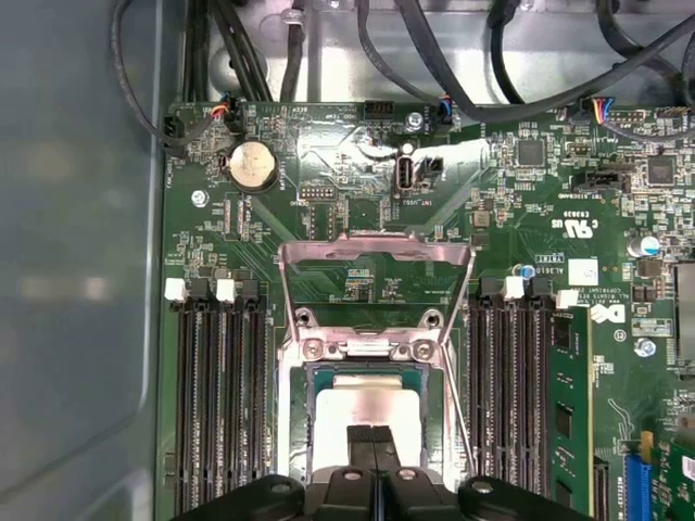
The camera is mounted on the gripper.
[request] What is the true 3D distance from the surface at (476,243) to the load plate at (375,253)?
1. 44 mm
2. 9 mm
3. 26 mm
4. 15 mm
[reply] 1
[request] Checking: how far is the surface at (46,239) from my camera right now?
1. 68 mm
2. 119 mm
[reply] 2
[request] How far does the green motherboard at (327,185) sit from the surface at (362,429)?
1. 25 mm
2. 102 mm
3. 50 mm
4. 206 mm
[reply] 2
